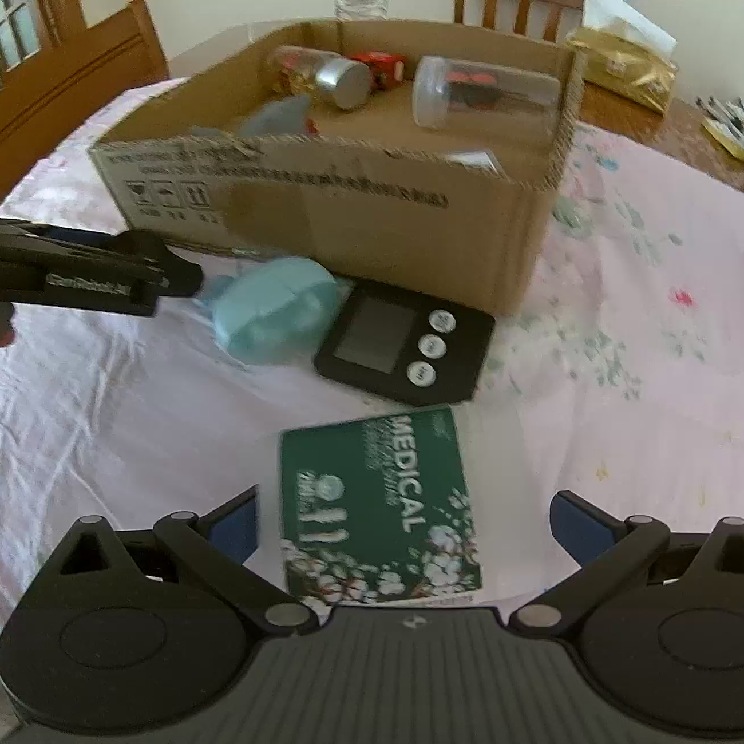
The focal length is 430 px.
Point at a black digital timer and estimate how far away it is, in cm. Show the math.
Pixel: (401, 344)
Opposite edges: (334, 324), (481, 368)
Apparent size = sqrt((481 - 334)**2 + (368 - 324)**2) = 153 px
Actual size ~ 6.7 cm
Depth = focal length * actual size / apparent size = 430 * 6.7 / 153 = 18.8 cm
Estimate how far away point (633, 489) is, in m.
0.159
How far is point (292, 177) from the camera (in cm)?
15.1
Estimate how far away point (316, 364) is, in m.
0.176
